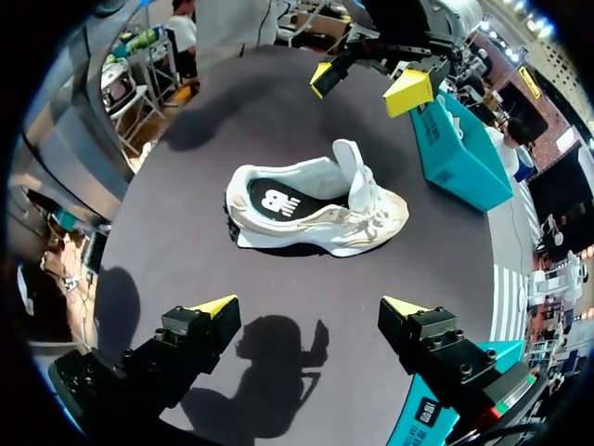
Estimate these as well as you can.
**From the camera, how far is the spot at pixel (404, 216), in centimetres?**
29.2 centimetres

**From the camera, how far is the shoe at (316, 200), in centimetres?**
29.2 centimetres

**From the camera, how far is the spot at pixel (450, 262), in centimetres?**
35.9 centimetres

